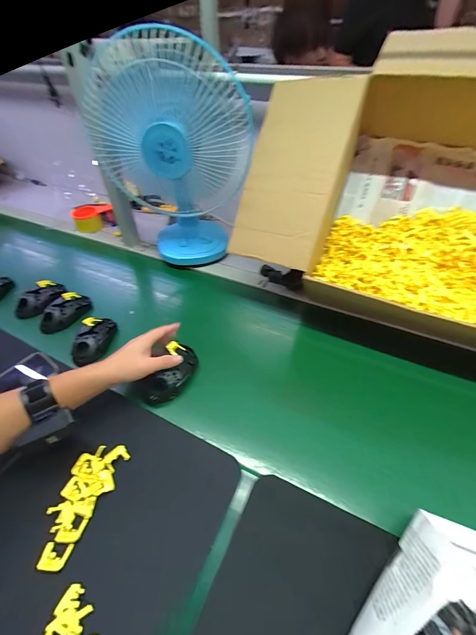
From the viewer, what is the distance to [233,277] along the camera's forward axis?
0.730 m

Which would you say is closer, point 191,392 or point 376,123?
point 191,392

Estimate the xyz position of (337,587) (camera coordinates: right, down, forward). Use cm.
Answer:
(11.7, 31.7, 33.2)

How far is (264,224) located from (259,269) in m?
0.192

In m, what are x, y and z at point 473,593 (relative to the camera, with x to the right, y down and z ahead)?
(0.250, 0.293, 0.299)

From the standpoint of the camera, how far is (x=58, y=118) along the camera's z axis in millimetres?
905

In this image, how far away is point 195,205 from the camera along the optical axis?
2.182 ft

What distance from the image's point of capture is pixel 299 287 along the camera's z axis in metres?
0.682

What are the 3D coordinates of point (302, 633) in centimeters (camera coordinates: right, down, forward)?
(7.1, 34.9, 31.1)

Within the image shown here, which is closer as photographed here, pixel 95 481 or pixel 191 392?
pixel 95 481

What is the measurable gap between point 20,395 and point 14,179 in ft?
4.086

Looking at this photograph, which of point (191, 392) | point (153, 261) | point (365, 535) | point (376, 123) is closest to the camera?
point (365, 535)

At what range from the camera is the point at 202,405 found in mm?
503

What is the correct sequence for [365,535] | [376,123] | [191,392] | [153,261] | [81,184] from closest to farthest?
[365,535], [191,392], [376,123], [153,261], [81,184]

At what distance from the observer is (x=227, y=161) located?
22.89 inches

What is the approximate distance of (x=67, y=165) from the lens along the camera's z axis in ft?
3.355

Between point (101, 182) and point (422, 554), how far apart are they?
1191 mm

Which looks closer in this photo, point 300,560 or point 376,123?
point 300,560

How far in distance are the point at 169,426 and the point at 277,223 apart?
1.337 feet

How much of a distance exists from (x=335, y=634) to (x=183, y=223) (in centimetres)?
86.8

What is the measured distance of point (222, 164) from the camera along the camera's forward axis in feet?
1.916

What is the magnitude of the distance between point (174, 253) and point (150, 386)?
39.2cm

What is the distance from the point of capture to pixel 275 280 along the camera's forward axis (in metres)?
0.709
